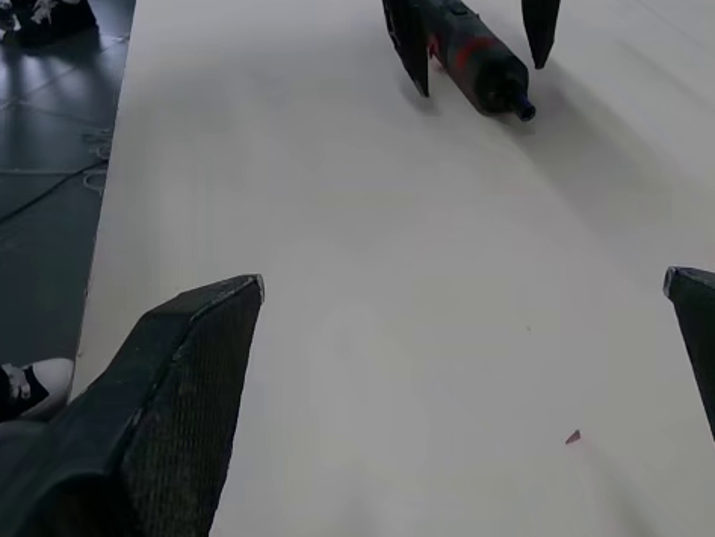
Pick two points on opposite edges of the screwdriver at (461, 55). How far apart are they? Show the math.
Physical size ~ 3.5 cm
Edges: (445, 71), (489, 30)
Apparent size = sqrt((489 - 445)**2 + (71 - 30)**2) = 60 px
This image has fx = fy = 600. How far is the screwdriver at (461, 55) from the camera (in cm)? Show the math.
Depth = focal length * physical size / apparent size = 600 * 3.5 / 60 = 35.0 cm
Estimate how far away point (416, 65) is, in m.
0.335
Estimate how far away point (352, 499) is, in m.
0.183
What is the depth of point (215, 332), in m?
0.081
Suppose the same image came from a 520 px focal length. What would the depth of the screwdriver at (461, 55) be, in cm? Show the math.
Depth = focal length * physical size / apparent size = 520 * 3.5 / 60 = 30.3 cm
